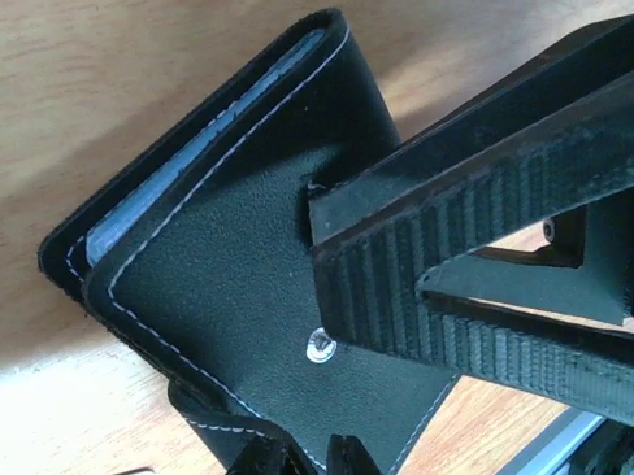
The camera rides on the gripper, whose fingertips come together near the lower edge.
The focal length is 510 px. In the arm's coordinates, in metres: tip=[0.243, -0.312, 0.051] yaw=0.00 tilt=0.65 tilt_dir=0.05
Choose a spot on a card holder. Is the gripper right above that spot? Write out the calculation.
Card holder: pixel (185, 255)
Spot straight below the gripper: (246, 405)
Offset right in the image: about -0.009 m
Offset up in the image: about 0.036 m
Image right, in the arm's axes = (cos(yaw), sin(yaw)) = (cos(0.00), sin(0.00)) = (1.000, 0.000)
Image up, in the arm's axes = (-sin(yaw), cos(yaw)) = (0.000, 1.000)
Move = offset right * image right + offset up * image up = -0.009 * (1.000, 0.000) + 0.036 * (0.000, 1.000) = (-0.009, 0.036) m
Goal = tip + move = (0.243, -0.312) + (-0.009, 0.036) = (0.234, -0.276) m
Length of the move = sqrt((-0.009)^2 + 0.036^2) = 0.037 m
Lined up (within 0.02 m)? 0.037 >= 0.02, so no
